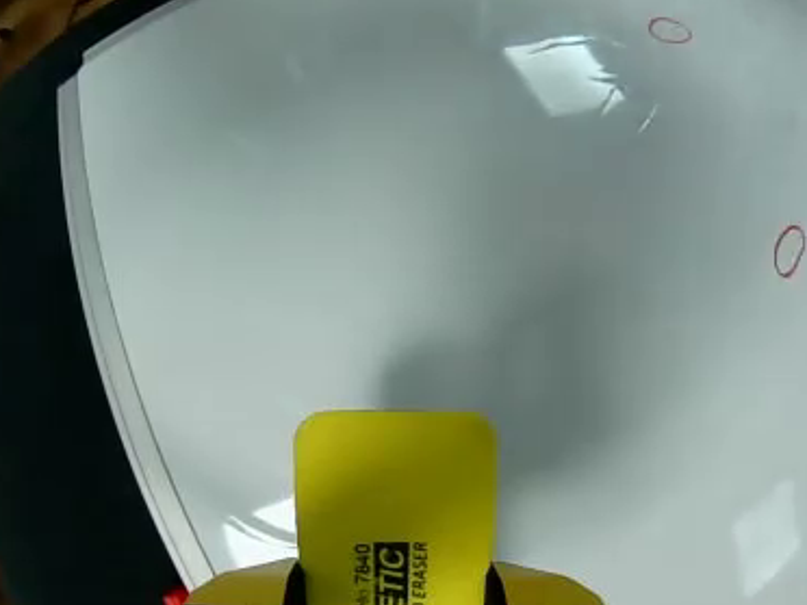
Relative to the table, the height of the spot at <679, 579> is 0.0 centimeters.
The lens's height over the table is 18.1 centimeters.
